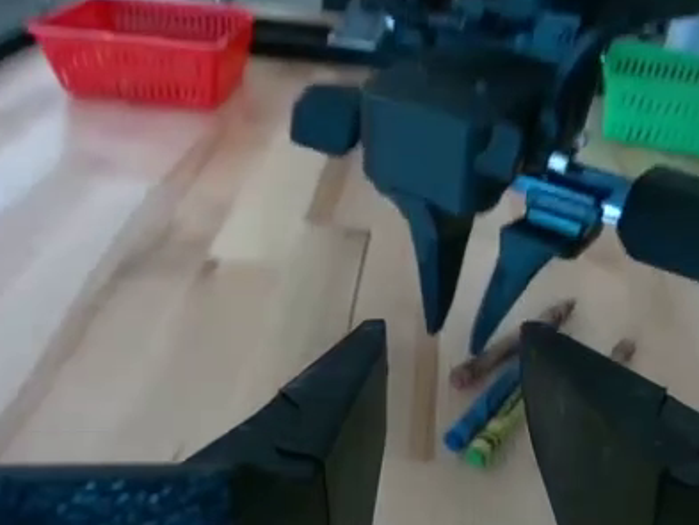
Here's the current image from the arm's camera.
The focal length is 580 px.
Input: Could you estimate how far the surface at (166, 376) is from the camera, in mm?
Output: Roughly 261 mm from the viewpoint.
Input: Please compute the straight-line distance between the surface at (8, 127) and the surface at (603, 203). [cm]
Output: I'd say 41.9 cm.
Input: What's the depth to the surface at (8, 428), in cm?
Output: Around 23.9 cm.
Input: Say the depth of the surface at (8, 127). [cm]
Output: The depth is 43.7 cm.
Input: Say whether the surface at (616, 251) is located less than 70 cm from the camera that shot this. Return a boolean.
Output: true
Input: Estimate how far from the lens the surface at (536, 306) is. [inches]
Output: It's roughly 11.9 in from the lens.
